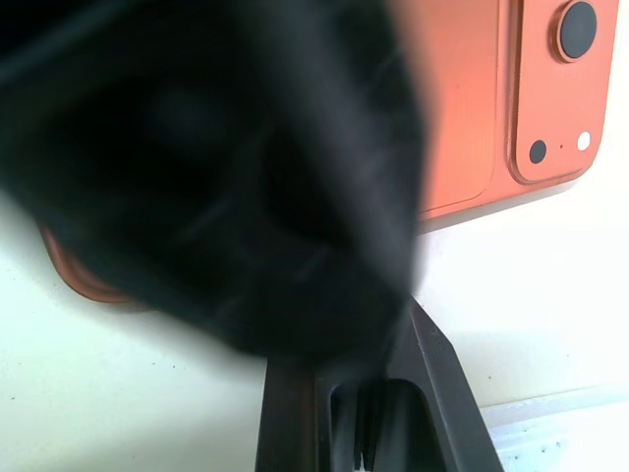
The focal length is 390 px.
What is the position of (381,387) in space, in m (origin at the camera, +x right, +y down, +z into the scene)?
(0.011, 0.024, 0.061)

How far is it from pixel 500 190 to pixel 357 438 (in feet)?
0.298

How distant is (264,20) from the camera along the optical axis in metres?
0.087

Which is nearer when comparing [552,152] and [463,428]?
[463,428]

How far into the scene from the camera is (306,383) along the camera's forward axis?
0.062 meters

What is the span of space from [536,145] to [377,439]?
4.19 inches

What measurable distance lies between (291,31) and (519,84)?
0.238ft

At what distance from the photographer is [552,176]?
129mm

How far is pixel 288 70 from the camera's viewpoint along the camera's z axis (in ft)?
0.293

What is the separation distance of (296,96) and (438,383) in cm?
6.7

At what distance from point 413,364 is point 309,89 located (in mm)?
64

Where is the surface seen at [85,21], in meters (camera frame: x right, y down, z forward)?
(-0.050, -0.048, 0.086)

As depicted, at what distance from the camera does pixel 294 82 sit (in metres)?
0.090

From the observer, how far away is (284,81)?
0.090 meters

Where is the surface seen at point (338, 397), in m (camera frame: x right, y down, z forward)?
(0.005, 0.025, 0.061)

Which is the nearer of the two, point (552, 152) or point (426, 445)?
point (426, 445)

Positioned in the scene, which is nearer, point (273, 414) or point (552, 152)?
point (273, 414)

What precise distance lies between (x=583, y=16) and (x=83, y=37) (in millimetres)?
141

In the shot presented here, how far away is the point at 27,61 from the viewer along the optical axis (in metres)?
0.088

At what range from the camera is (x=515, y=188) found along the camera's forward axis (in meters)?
0.124

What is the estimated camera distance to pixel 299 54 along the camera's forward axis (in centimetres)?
9.0
